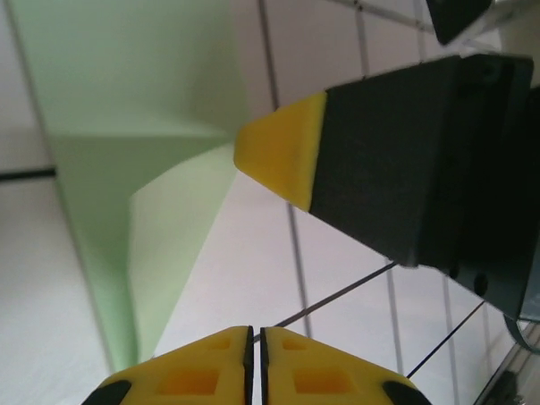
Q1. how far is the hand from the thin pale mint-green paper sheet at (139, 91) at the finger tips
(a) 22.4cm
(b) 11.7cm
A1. b

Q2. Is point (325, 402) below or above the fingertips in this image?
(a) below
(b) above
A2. a

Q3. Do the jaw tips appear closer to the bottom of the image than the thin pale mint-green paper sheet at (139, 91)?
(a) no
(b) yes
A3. b

